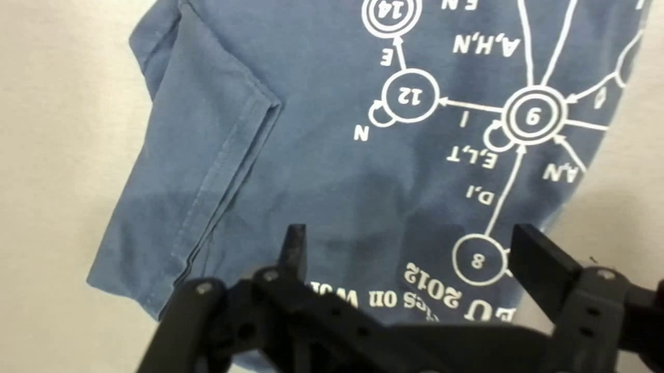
The surface at column 253, row 294 and the surface at column 91, row 73: which is further from the camera?
A. the surface at column 91, row 73
B. the surface at column 253, row 294
=> A
Less than 100 mm from the camera: is that where the cloth at column 321, row 151 is?
A. Yes
B. No
=> B
Estimate how far the cloth at column 321, row 151 lies from the surface at column 66, row 128 in the physical scene.
A. 175 mm
B. 375 mm
C. 256 mm
=> A
Let me check the distance from the surface at column 124, row 66 to the surface at column 253, row 294.
A. 196 mm
B. 94 mm
=> A
is the camera less than 500 mm away from the surface at column 648, row 25
A. Yes
B. No
=> A
between the surface at column 304, row 54 and the surface at column 61, row 219 which is further from camera
A. the surface at column 61, row 219
B. the surface at column 304, row 54
=> A
